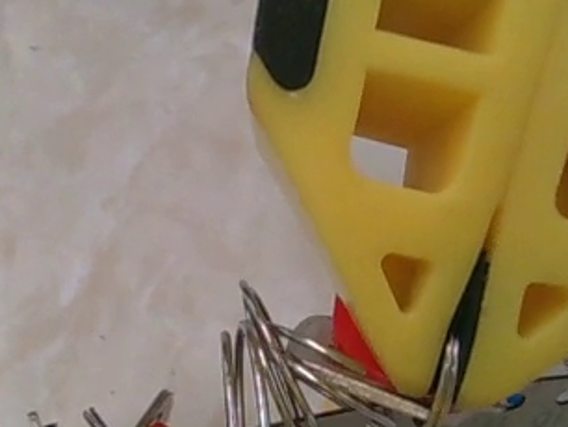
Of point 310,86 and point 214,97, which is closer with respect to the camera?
point 310,86

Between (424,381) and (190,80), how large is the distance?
199mm

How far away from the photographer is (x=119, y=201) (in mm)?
231

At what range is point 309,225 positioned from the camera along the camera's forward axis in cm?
7.3

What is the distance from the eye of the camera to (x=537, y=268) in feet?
0.230

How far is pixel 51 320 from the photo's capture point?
209mm

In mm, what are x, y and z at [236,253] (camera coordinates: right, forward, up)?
(-15, 228, -12)

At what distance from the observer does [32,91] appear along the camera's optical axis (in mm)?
246

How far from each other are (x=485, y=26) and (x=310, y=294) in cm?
16.3

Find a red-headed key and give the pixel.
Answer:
(353,327)

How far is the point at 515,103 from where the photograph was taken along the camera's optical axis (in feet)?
0.215

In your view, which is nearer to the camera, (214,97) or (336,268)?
(336,268)

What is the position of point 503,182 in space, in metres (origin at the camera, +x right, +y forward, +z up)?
(0.020, 0.068, 0.003)

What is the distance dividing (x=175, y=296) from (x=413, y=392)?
0.150m

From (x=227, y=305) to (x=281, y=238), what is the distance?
0.028 meters

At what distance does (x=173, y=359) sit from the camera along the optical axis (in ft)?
0.686

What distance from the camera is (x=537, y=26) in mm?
64

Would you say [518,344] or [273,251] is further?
[273,251]
